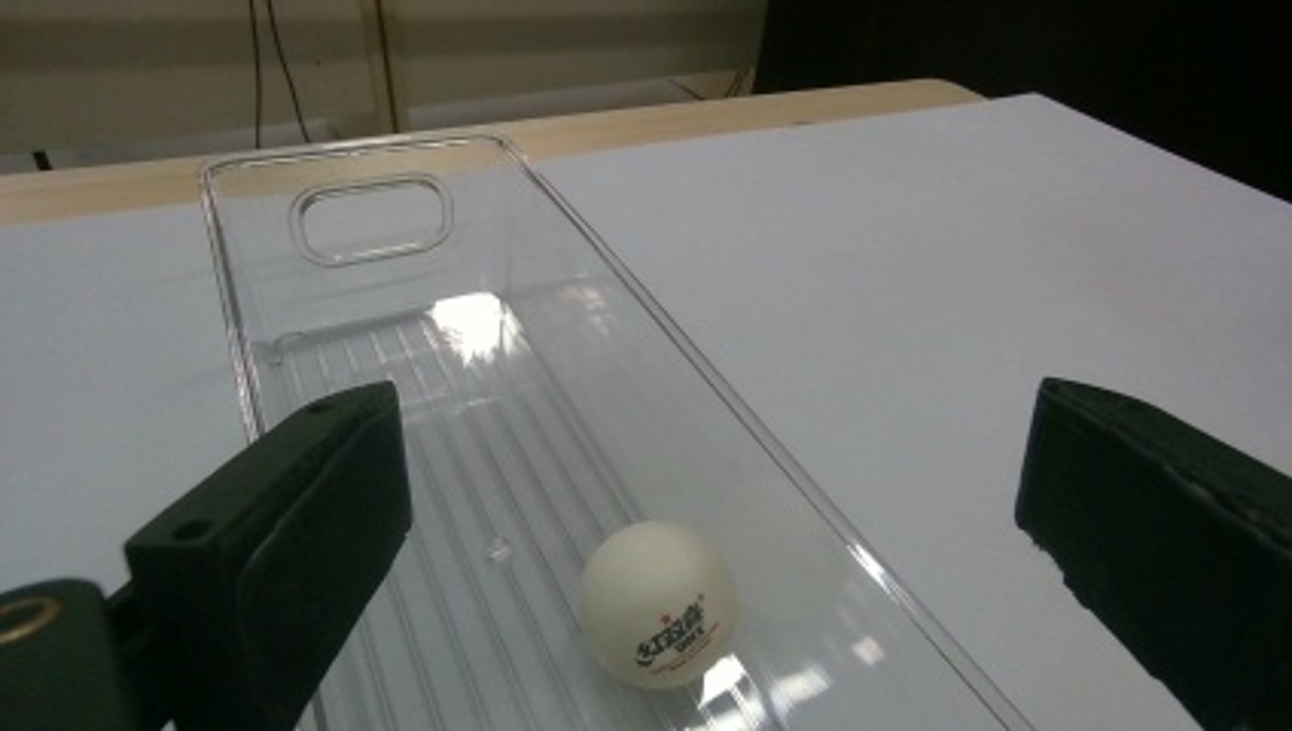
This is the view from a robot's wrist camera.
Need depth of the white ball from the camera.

15.3 centimetres

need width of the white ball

3.8 centimetres

